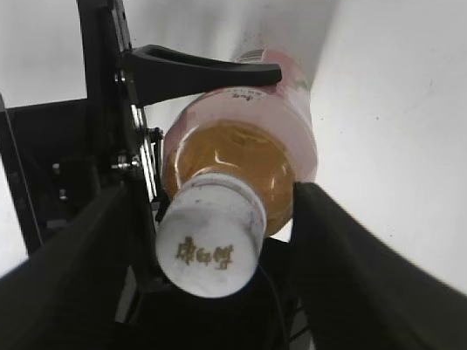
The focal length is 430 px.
Input: For my lab report, what is the width of the white cap? No need to be exact.
Output: 1 inch
